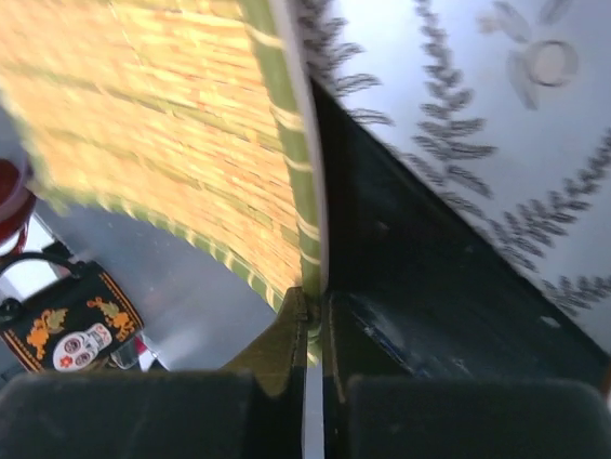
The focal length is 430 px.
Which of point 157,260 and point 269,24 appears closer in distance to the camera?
point 269,24

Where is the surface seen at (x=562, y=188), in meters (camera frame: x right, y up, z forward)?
(0.050, 0.008, 0.080)

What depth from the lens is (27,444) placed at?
31mm

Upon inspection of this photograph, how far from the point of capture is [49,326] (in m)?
0.426

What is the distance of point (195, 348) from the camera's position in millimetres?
382

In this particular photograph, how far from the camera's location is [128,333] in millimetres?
471

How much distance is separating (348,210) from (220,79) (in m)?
0.054

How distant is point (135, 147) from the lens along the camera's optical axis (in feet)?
0.655

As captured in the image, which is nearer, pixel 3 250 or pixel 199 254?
pixel 199 254

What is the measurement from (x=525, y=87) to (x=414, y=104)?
0.024 metres

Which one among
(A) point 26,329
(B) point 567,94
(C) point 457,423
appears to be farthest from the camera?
(A) point 26,329

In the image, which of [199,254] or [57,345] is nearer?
[199,254]

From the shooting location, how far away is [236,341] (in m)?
0.283

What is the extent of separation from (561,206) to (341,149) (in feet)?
0.184

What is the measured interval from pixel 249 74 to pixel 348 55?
0.031 meters

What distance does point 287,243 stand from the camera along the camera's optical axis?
0.148 meters

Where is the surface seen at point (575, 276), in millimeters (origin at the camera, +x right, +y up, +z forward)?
(58, -10, 88)

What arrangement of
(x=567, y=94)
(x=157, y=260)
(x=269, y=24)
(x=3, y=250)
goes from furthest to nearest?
(x=3, y=250) > (x=157, y=260) > (x=269, y=24) > (x=567, y=94)

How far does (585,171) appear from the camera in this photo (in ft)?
0.247

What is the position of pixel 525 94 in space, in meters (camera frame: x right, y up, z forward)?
(0.040, 0.024, 0.076)

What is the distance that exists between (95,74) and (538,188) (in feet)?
0.578

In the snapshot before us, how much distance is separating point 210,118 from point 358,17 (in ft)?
0.222

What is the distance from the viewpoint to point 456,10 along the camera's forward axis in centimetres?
7.6
